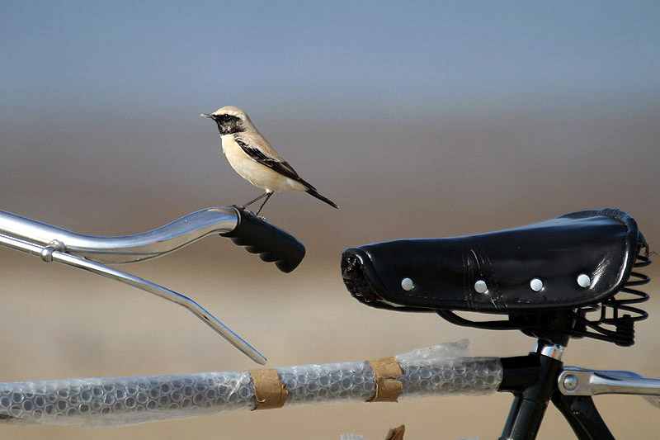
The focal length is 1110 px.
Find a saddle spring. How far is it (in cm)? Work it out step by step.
Position in the image: (617, 308)
Endpoints: (594, 338), (651, 260)
Span in the image = √((651 − 594)² + (338 − 260)²) = 97 px
True span ≈ 9.1 cm
Distance from the camera = focal length × true span ÷ span in the image = 1110 × 9.1 ÷ 97 = 104.1 cm
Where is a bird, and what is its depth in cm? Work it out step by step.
Position in the image: (257, 157)
Endpoints: (213, 112), (337, 206)
Span in the image = √((337 − 213)² + (206 − 112)²) = 156 px
True span ≈ 15.0 cm
Distance from the camera = focal length × true span ÷ span in the image = 1110 × 15.0 ÷ 156 = 106.7 cm
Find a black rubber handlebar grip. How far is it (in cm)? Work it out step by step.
Position in the image: (266, 241)
Endpoints: (233, 209), (300, 261)
Span in the image = √((300 − 233)² + (261 − 209)²) = 85 px
True span ≈ 7.2 cm
Distance from the camera = focal length × true span ÷ span in the image = 1110 × 7.2 ÷ 85 = 94.0 cm
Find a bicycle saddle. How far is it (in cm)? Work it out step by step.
Position in the image: (500, 266)
Endpoints: (344, 281), (643, 246)
Span in the image = √((643 − 344)² + (281 − 246)²) = 301 px
True span ≈ 27.0 cm
Distance from the camera = focal length × true span ÷ span in the image = 1110 × 27.0 ÷ 301 = 99.6 cm
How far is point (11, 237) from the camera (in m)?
0.85
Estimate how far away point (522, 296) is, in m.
0.99
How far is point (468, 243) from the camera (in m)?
1.00
